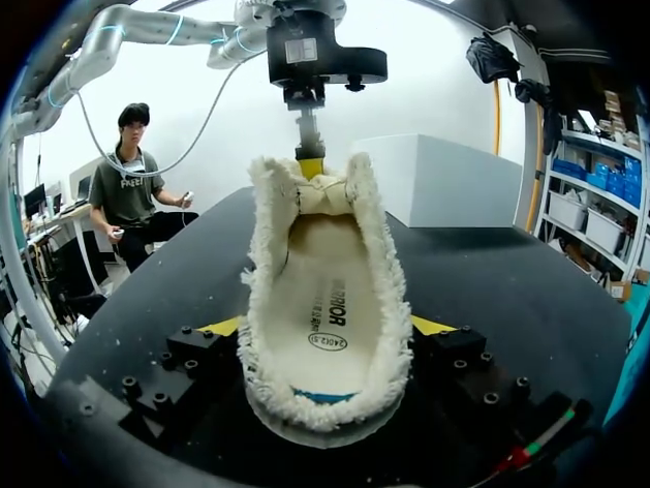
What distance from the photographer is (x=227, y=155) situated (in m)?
1.38

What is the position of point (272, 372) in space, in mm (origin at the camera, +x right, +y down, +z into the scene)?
(-17, 42, 60)

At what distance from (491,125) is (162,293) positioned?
2.14 metres

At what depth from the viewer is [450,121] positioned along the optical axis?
1.27 meters

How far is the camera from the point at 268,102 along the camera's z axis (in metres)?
1.24

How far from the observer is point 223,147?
134.9cm

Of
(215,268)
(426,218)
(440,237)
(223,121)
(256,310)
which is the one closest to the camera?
(256,310)

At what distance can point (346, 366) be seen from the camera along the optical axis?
0.08m

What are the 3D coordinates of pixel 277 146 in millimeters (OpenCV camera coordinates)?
(-332, -676, 1378)

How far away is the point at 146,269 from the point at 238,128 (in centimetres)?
146.3

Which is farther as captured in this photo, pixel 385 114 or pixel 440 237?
pixel 385 114

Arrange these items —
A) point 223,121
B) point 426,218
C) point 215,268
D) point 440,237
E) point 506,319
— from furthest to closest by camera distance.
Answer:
point 223,121
point 426,218
point 440,237
point 215,268
point 506,319

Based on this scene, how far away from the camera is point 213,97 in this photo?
3.864 ft

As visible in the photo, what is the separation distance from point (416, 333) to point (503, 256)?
250 millimetres

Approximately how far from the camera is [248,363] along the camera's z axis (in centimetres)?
6.2

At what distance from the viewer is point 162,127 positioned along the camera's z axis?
121.1cm

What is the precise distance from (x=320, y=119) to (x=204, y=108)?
897 millimetres

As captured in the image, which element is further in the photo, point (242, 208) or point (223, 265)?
point (242, 208)

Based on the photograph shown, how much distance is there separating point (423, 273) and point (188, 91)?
1912 mm

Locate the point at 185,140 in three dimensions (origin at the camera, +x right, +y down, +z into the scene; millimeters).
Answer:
(-1083, -798, 1286)

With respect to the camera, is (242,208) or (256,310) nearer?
(256,310)

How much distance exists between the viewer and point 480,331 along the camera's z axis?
0.12 metres

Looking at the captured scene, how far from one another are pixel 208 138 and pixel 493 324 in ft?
5.79
